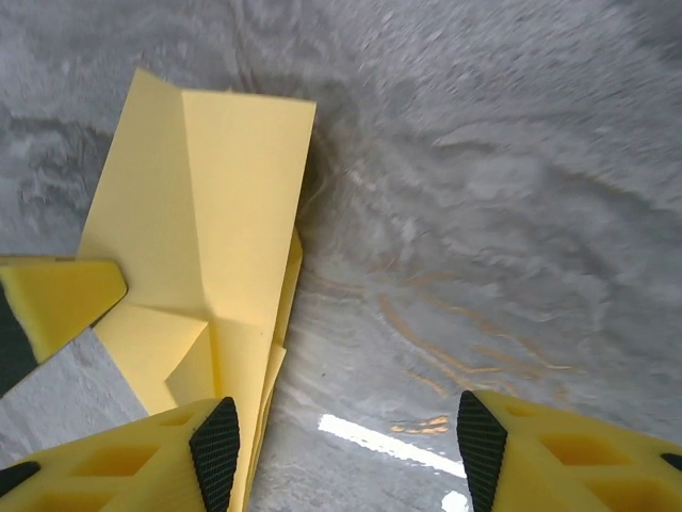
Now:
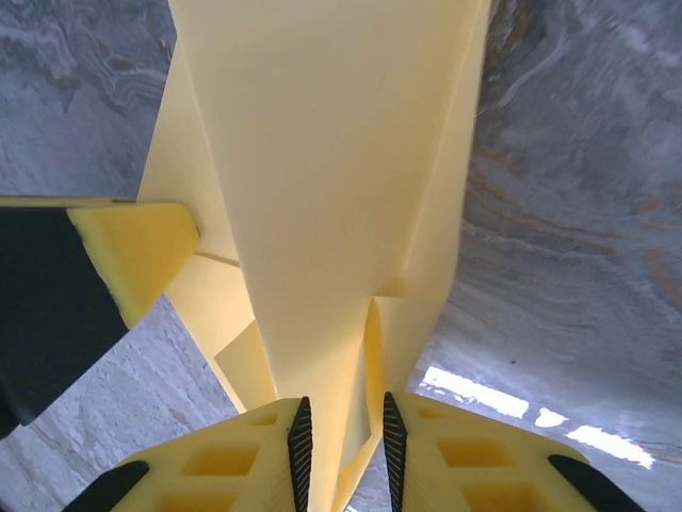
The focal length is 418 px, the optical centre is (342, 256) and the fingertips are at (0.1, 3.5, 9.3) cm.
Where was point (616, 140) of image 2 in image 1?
[355, 231]
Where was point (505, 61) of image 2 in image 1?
[302, 190]
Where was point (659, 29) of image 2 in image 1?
[365, 172]
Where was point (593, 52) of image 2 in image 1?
[338, 185]
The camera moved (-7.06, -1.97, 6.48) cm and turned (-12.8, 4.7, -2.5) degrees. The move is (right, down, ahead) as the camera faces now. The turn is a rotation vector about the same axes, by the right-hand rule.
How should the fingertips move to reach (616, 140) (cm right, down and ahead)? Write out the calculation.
Same point in image 1: (355, 231)
Lens distortion: small
With the camera's turn undone = (355, 231) rotated by (12.8, -4.7, 2.5) degrees = (324, 134)
Disparity in x = 324 - 616 = -292 px
Pixels from centre = 324 - 342 = -18 px
Depth = (focal length * move right - pixels from centre * move ahead) / disparity = (418 * (-7.06) - (-18) * 6.48) / (-292) = (-2951.08 - (-116.64)) / (-292) = -2834.44 / (-292) = 9.7 cm
Right of the camera = (x - centre x) * depth / focal length = (616 - 342) * 9.7 / 418 = 6.4 cm
Down from the camera = (y - centre y) * depth / focal length = (140 - 256) * 9.7 / 418 = -2.7 cm
From the fingertips = (right, down, depth) - fingertips = (6.4, -2.7, 9.7) - (0.1, 3.5, 9.3) = (6.3, -6.2, 0.4) cm
Between the fingers? no
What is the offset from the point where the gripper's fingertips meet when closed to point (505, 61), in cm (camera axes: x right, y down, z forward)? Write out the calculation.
Same point in image 1: (302, 190)
Lens distortion: small
With the camera's turn undone = (302, 190) rotated by (12.8, -4.7, 2.5) degrees = (268, 85)
Disparity in x = 268 - 505 = -237 px
Pixels from centre = 268 - 342 = -74 px
Depth = (focal length * move right - pixels from centre * move ahead) / disparity = (418 * (-7.06) - (-74) * 6.48) / (-237) = (-2951.08 - (-479.52)) / (-237) = -2471.56 / (-237) = 10.4 cm
Right of the camera = (x - centre x) * depth / focal length = (505 - 342) * 10.4 / 418 = 4.1 cm
Down from the camera = (y - centre y) * depth / focal length = (61 - 256) * 10.4 / 418 = -4.9 cm
From the fingertips = (right, down, depth) - fingertips = (4.1, -4.9, 10.4) - (0.1, 3.5, 9.3) = (4.0, -8.4, 1.1) cm
Between the fingers? no
